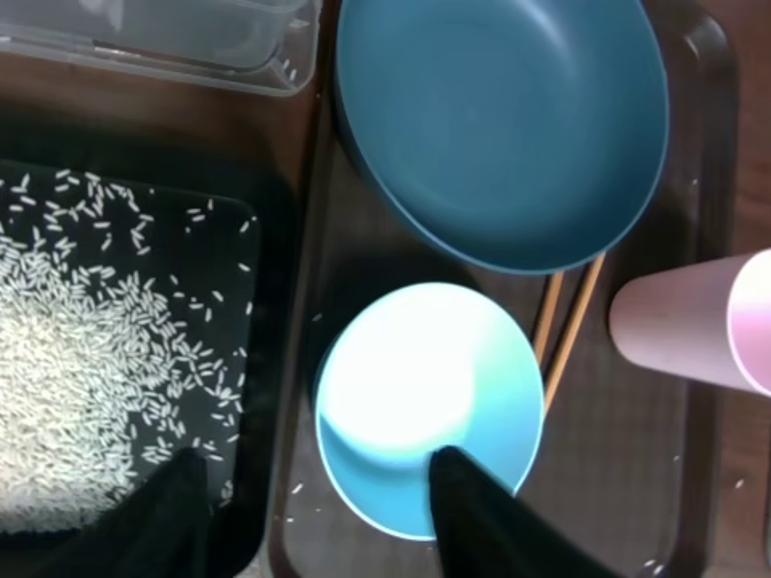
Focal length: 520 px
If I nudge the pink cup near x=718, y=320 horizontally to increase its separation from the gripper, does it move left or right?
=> right
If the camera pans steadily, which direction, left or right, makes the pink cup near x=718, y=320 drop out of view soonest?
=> left
